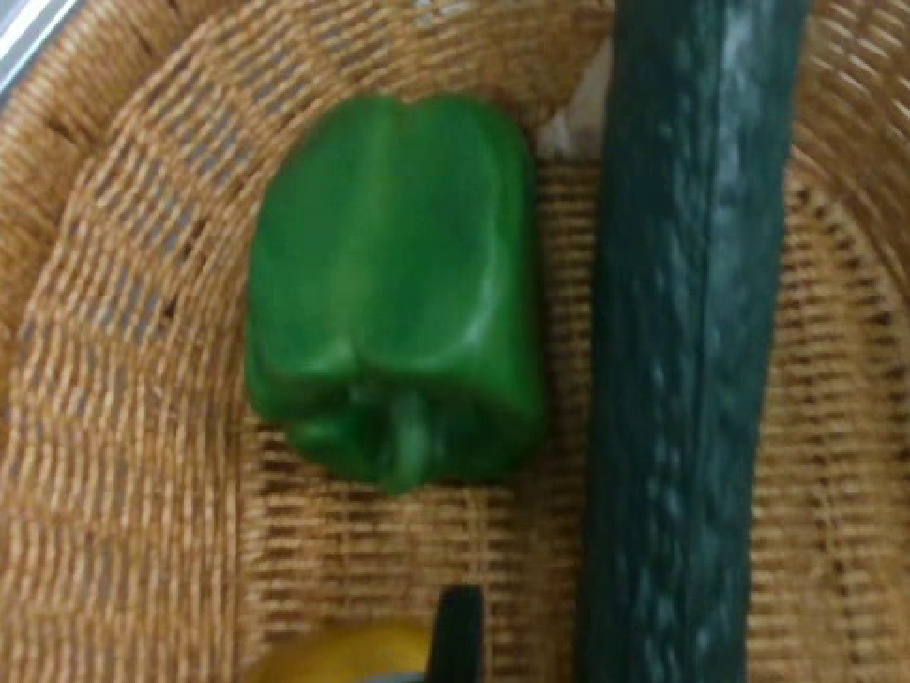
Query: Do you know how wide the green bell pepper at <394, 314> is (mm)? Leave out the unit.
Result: 61
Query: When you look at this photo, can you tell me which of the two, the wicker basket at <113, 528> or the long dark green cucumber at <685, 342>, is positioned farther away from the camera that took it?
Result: wicker basket
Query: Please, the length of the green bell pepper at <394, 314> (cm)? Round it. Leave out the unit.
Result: 9
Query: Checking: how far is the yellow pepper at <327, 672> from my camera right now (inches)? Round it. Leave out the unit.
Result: 9
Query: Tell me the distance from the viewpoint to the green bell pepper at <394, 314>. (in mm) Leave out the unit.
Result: 230
